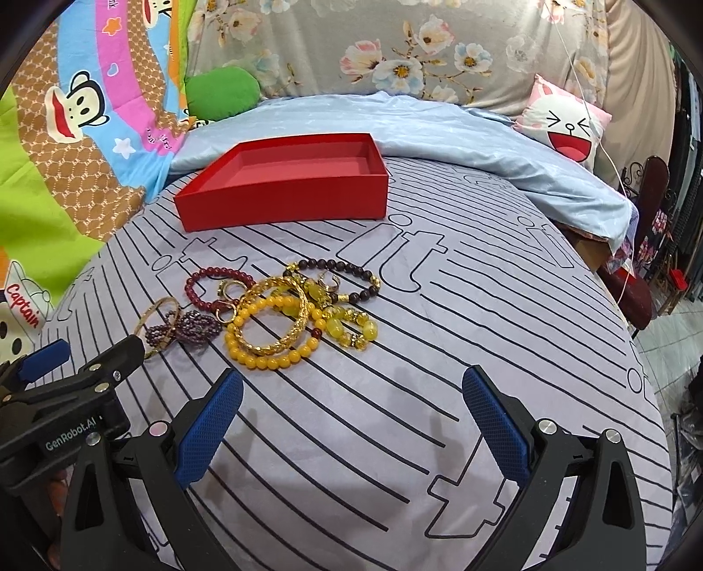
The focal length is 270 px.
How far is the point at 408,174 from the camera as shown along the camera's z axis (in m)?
0.383

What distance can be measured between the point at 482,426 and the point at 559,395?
101mm

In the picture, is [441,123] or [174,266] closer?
[174,266]

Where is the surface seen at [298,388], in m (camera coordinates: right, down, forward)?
(-0.032, 0.055, 0.152)

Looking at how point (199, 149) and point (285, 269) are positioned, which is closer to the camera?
point (285, 269)

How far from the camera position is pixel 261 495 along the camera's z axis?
0.340 ft

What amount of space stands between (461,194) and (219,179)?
354 mm

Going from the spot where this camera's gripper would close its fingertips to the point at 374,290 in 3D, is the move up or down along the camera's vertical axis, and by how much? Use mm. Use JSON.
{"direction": "up", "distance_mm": 41}

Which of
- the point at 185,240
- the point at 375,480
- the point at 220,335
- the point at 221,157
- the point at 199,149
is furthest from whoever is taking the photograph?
the point at 199,149

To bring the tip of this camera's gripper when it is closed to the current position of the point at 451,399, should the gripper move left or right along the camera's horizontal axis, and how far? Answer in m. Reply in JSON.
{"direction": "right", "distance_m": 0.056}

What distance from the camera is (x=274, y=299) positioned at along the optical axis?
185 millimetres

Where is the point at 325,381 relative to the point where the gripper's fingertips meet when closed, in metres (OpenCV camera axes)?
(-0.017, 0.014, 0.026)

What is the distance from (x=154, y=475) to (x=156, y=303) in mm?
200

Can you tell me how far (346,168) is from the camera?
399 mm

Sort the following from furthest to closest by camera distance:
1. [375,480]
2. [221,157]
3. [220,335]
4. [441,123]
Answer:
[441,123]
[221,157]
[220,335]
[375,480]

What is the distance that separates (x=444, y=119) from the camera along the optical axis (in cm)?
71.5

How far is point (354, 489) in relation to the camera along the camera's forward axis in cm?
10.9

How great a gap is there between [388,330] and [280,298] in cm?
7.7

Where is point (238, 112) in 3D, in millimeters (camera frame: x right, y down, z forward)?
(-452, -725, 824)

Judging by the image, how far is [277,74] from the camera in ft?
2.793

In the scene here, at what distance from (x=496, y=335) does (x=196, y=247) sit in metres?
0.293

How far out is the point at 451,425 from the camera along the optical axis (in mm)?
132

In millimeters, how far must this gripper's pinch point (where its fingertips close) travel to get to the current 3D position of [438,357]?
64

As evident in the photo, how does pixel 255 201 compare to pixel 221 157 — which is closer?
pixel 255 201

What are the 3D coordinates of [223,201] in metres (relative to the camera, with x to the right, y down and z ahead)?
(-0.137, -0.100, 0.253)

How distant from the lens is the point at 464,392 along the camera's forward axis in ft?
0.376

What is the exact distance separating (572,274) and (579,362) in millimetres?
118
